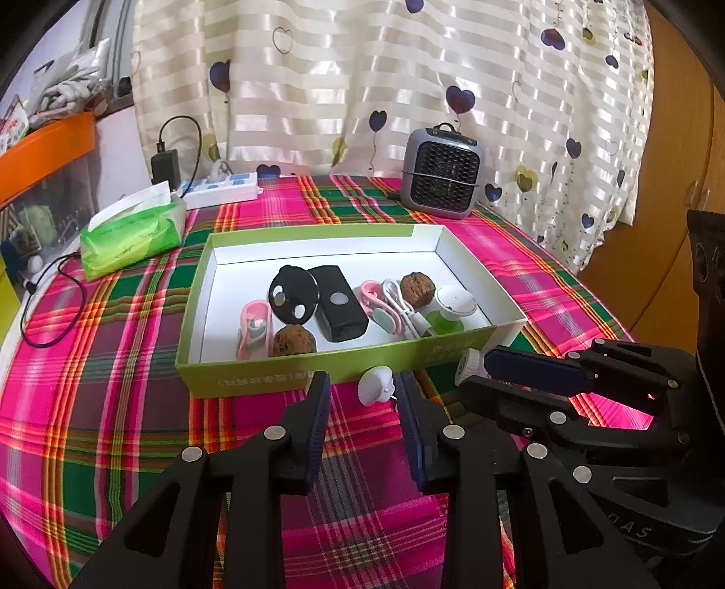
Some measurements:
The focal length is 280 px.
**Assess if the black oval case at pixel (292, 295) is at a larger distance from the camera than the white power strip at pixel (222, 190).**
no

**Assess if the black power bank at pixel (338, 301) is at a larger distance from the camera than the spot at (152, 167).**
no

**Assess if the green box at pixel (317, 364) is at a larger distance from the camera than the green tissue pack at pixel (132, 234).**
no

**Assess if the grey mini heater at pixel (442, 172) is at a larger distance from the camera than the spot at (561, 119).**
no

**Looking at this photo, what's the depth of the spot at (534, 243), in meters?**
Looks like 0.407 meters.

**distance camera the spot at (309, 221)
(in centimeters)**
The camera is 33.8 centimeters from the spot at (309, 221).

